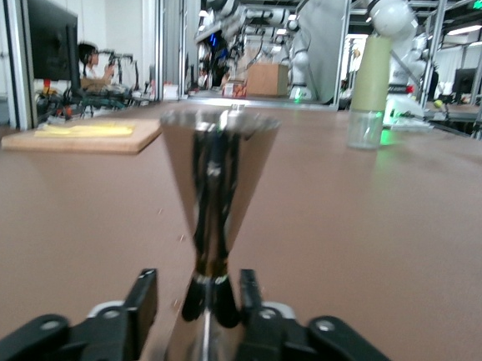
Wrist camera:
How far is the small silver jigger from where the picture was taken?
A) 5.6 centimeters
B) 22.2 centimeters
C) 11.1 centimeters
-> C
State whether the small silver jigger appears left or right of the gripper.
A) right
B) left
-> A
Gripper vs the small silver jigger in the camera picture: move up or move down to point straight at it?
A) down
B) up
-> B
